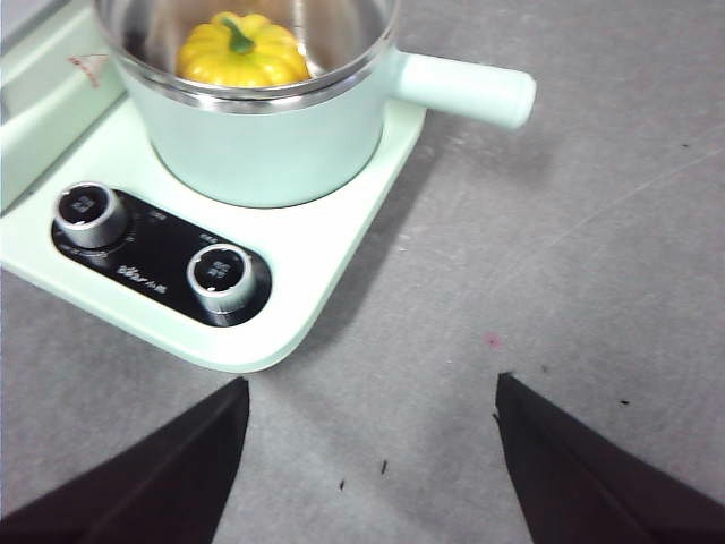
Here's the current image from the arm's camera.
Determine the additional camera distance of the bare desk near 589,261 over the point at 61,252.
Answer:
92 mm.
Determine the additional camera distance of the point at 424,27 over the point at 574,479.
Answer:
403 mm.
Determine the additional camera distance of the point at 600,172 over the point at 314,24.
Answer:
94 mm.
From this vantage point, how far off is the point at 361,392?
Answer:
320 mm.
